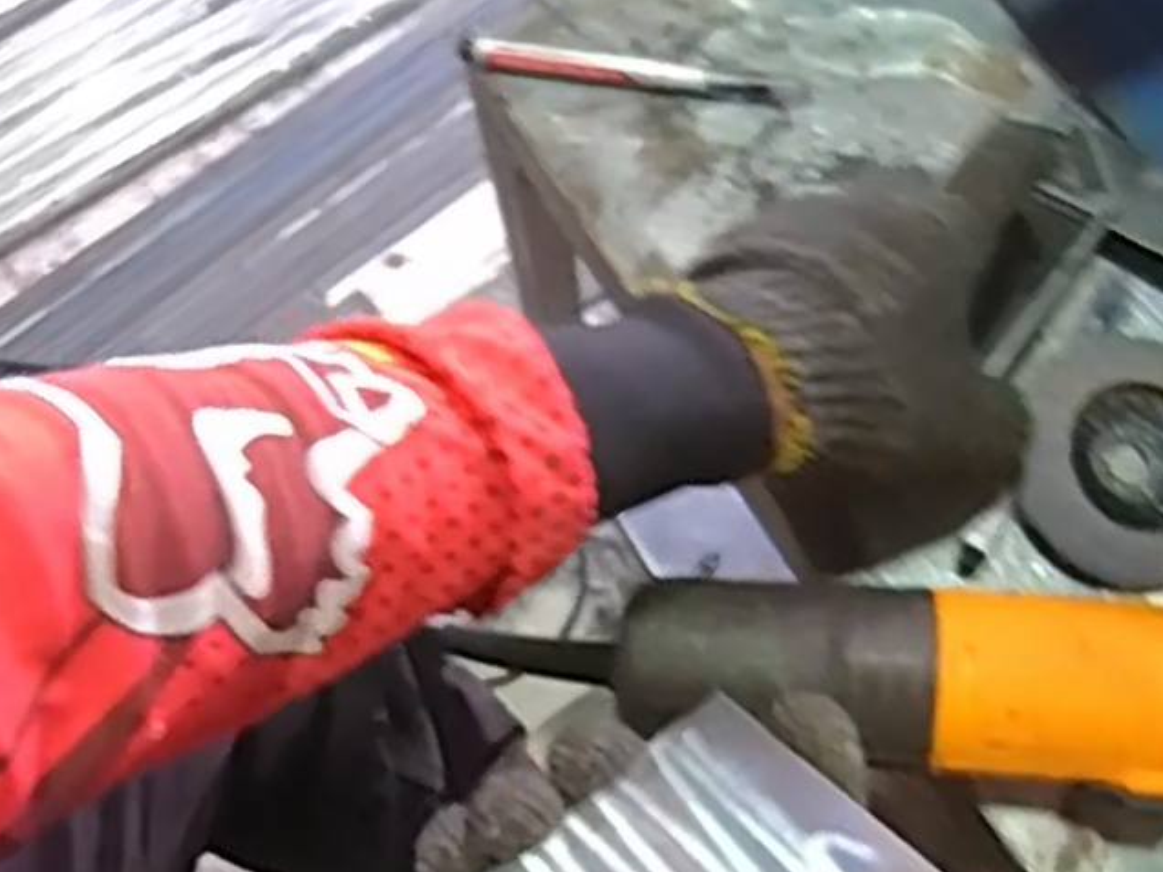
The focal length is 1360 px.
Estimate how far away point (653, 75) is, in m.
0.569
